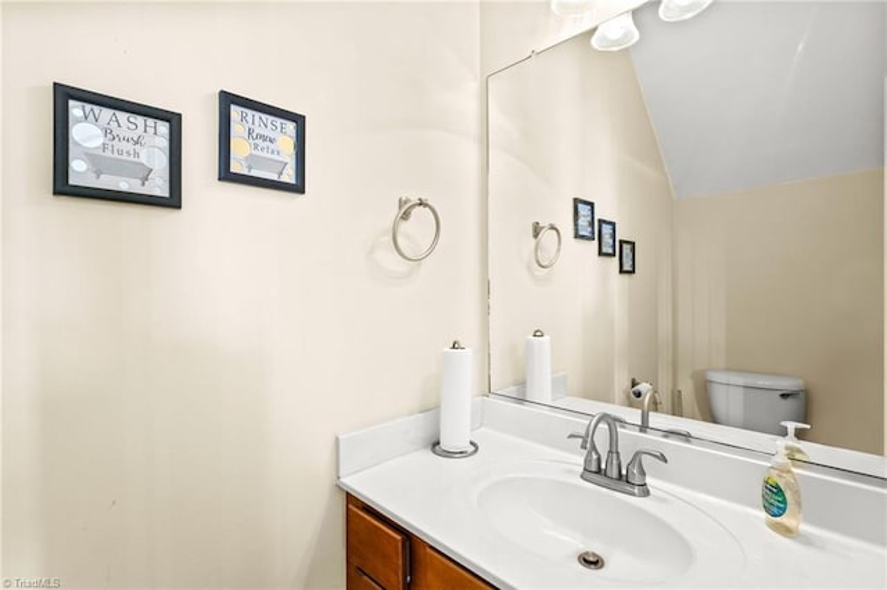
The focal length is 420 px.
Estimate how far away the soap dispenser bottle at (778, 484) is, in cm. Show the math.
Endpoints: (781, 443), (792, 537)
Actual span ~ 17.6 cm
Span in the image = sqrt((792 - 781)**2 + (537 - 443)**2) = 95 px
Distance from the camera = focal length * actual span / span in the image = 420 * 17.6 / 95 = 77.8 cm
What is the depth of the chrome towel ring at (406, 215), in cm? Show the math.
Endpoints: (417, 197), (417, 262)
Actual span ~ 18.3 cm
Span in the image = 262 - 197 = 65 px
Distance from the camera = focal length * actual span / span in the image = 420 * 18.3 / 65 = 118.2 cm
